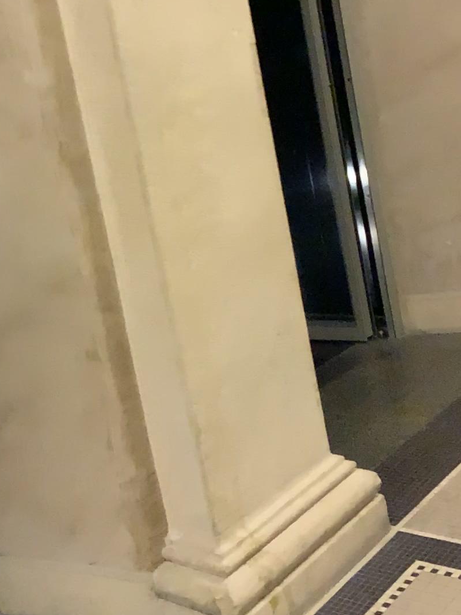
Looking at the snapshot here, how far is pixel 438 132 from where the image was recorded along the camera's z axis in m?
4.26

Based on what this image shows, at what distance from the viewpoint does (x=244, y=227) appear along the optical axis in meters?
2.46

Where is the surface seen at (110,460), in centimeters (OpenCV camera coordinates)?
(-31, 39, 240)

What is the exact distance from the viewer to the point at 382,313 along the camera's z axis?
4661 mm

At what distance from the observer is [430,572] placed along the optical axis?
2579 mm

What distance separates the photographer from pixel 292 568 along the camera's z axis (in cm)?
250

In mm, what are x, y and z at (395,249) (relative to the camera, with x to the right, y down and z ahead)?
(796, -286, 4518)

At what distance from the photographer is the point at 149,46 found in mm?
2197

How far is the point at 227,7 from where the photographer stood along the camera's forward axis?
2.43 metres

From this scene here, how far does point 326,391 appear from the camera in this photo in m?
4.14

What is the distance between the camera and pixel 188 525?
2442 millimetres

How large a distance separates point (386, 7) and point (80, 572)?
285 centimetres

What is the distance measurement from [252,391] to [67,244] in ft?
2.10

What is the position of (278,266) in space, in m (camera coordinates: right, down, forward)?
(0.13, -0.11, 2.56)
